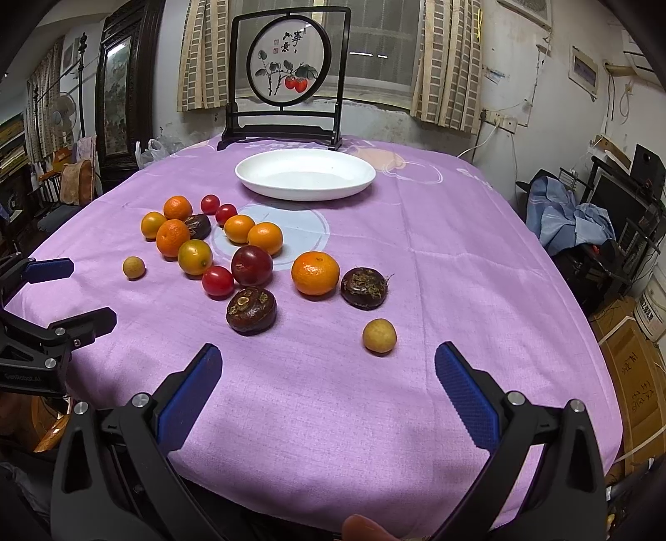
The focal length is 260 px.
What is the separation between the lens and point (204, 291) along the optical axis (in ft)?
0.755

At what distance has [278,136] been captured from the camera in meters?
0.696

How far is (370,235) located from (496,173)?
4.231 ft

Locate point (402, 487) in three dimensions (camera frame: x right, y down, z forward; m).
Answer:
(0.043, 0.129, 0.108)

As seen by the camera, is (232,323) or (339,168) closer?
(232,323)

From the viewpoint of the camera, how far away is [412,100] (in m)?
0.949

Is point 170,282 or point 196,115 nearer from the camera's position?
point 170,282

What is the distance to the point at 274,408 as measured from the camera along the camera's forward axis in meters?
0.149

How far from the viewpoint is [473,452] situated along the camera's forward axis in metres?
0.122

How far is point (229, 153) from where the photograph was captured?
590 mm

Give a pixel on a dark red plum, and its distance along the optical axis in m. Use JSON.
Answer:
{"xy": [251, 264], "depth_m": 0.223}

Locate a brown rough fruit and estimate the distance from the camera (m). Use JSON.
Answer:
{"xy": [251, 309], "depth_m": 0.194}

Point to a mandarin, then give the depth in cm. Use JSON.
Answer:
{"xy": [315, 273], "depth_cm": 22.3}

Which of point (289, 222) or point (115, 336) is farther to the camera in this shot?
point (289, 222)

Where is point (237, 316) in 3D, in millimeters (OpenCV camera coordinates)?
(-73, 35, 192)

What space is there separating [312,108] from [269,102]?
632 millimetres

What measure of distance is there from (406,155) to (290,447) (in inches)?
28.50

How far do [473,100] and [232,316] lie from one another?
1.267 metres

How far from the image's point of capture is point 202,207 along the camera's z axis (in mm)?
341

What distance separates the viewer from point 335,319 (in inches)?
8.68

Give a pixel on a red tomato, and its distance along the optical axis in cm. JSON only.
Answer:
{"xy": [217, 281], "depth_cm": 21.8}
